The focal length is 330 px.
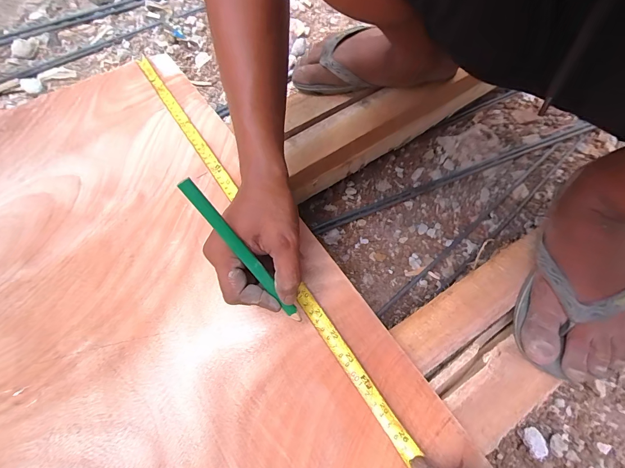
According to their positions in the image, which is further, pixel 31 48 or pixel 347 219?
pixel 31 48

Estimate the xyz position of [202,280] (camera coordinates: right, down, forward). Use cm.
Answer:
(-11.7, 5.0, 34.8)

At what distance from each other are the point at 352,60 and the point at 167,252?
35.2 cm

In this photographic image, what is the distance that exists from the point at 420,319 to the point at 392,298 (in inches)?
4.76

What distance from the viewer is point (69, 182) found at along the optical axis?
0.414m

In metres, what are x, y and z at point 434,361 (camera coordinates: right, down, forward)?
(0.119, 0.125, 0.317)

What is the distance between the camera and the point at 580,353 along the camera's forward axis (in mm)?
291

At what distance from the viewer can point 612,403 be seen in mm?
397

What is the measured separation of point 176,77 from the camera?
0.507 meters

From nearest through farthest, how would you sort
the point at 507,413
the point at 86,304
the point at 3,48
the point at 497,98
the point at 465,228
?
the point at 507,413, the point at 86,304, the point at 465,228, the point at 497,98, the point at 3,48

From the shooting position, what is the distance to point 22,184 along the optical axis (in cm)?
41.6

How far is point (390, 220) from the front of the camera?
20.25 inches

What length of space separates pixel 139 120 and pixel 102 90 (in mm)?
96

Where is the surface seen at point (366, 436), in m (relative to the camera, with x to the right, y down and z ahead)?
(0.047, 0.176, 0.282)

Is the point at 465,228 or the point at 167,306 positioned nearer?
the point at 167,306

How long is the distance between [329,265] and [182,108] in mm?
322

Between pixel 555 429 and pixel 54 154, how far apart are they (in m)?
0.715

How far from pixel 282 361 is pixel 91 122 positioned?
426mm

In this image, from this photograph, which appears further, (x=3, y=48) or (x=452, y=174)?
(x=3, y=48)

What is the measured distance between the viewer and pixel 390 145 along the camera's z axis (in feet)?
1.674

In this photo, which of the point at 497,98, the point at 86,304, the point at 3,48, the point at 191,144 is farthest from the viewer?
the point at 3,48

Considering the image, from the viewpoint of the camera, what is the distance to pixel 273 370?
1.007ft

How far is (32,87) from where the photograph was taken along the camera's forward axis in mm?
637
